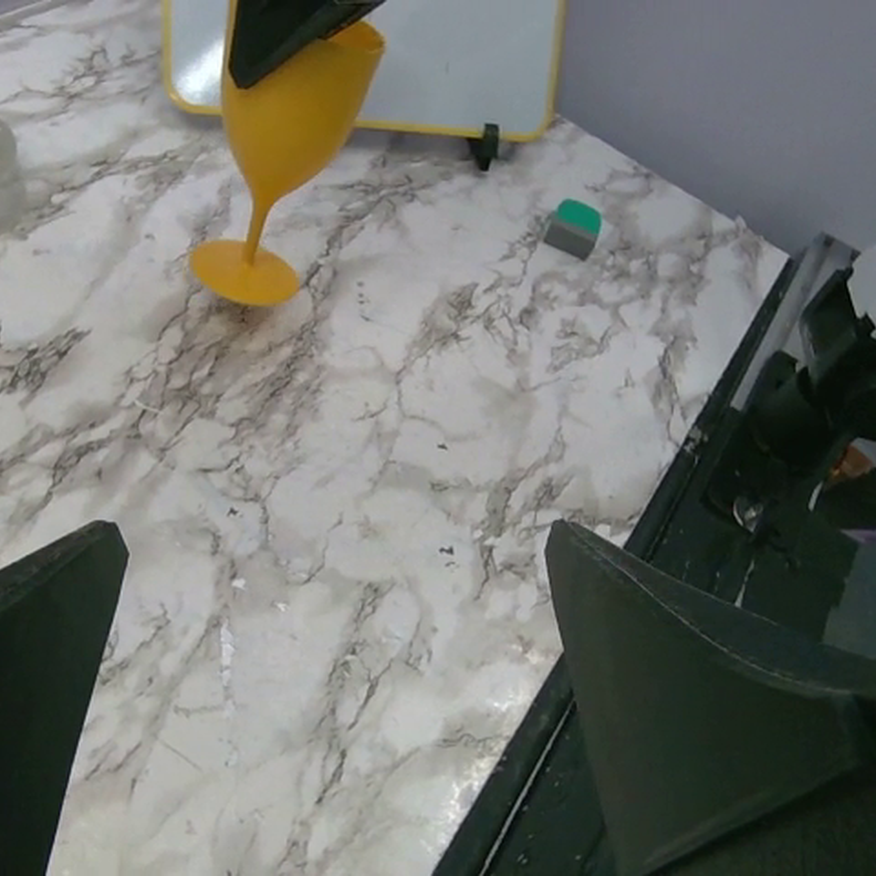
More than 4.1 inches wide: is that true of the green-and-grey block @ x=573, y=227? True or false?
False
I want to know how far the green-and-grey block @ x=573, y=227 is from the camera. I need it in inches.
25.0
